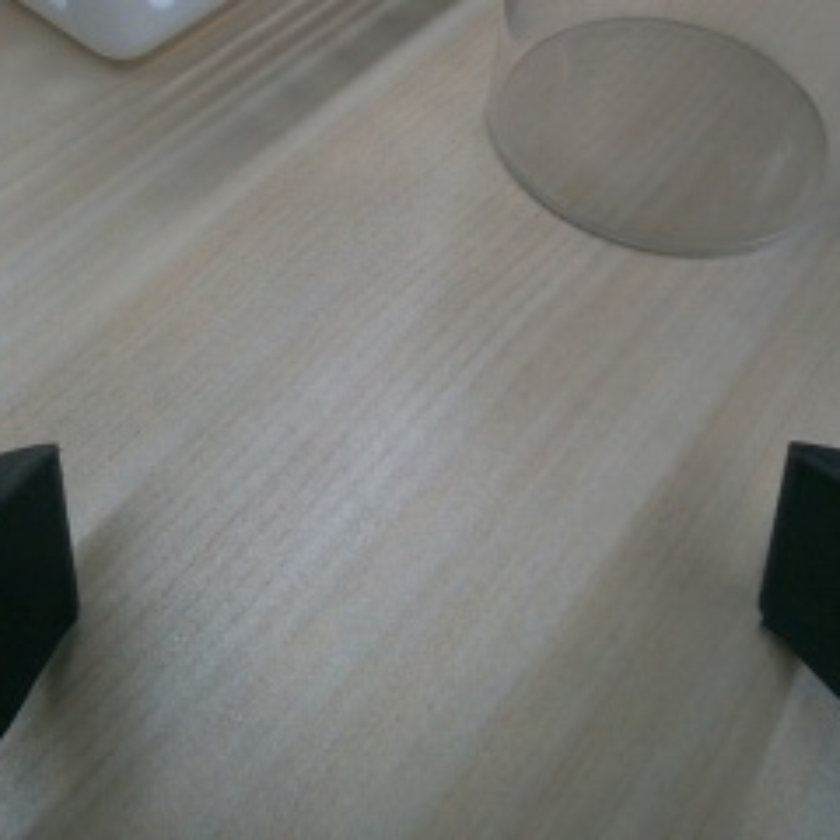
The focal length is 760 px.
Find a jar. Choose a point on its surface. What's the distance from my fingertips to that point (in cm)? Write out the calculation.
Where the fingertips would meet: pixel (421, 470), depth ≈ 11.4 cm
Jar: pixel (659, 134), depth ≈ 13.9 cm
Ahead = object depth - fingertip depth = 13.9 - 11.4 = 2.5 cm
Right of the fingertips ≈ 4.6 cm
Down from the fingertips ≈ -6.0 cm
Straight-line distance = √(ahead² + right² + down²) = √(2.5² + 4.6² + (-6.0)²) = 8.0 cm
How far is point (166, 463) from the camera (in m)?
0.108
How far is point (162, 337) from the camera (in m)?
0.118
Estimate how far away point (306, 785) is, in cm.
8.8
